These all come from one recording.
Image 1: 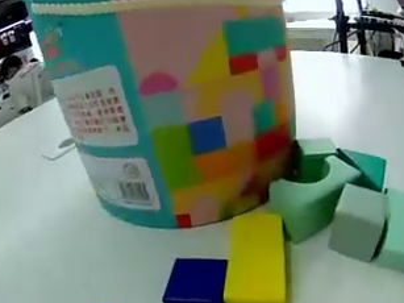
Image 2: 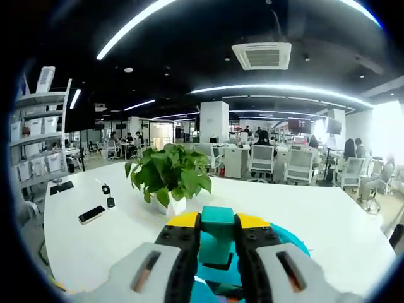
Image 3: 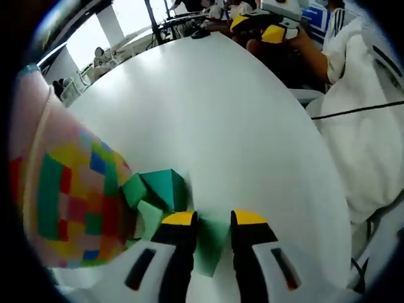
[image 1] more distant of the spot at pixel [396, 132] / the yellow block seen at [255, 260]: spot at pixel [396, 132]
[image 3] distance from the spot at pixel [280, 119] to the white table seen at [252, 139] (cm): 6
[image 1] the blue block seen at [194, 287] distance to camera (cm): 12
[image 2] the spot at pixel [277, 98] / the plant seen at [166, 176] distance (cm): 543
